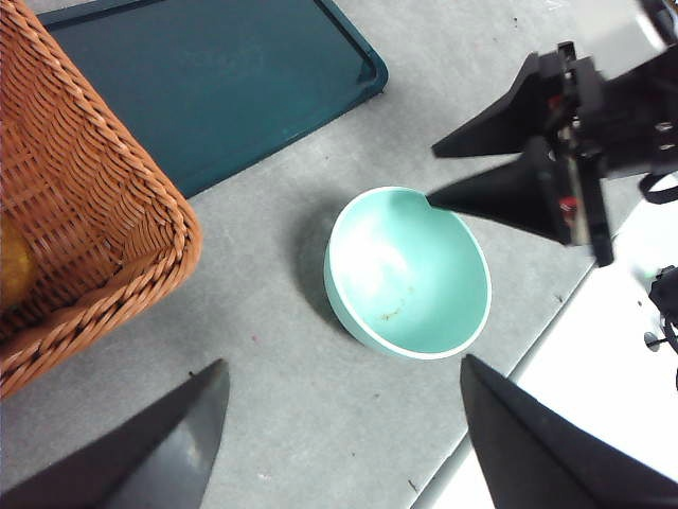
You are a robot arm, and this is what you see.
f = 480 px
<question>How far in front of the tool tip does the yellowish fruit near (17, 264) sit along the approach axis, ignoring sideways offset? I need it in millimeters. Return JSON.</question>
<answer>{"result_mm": 118}</answer>
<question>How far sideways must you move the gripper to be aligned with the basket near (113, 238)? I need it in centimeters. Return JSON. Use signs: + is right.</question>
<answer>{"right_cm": -13.9}</answer>
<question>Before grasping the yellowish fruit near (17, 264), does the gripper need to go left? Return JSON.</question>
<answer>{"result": true}</answer>
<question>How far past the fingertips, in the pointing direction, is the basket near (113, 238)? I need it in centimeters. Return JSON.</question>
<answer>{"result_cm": 16.7}</answer>
